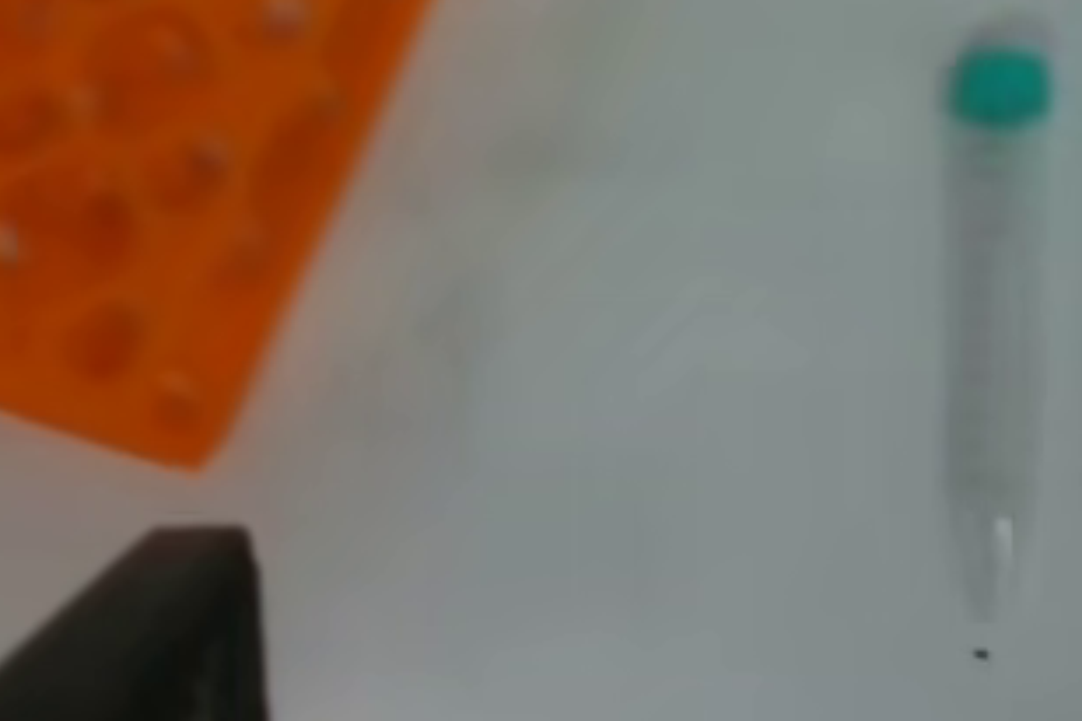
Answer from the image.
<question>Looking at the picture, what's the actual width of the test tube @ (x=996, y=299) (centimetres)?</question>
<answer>1.9 centimetres or so.</answer>
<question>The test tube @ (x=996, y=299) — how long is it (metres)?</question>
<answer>close to 0.127 metres</answer>
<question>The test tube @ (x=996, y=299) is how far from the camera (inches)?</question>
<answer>Somewhere near 17.2 inches.</answer>
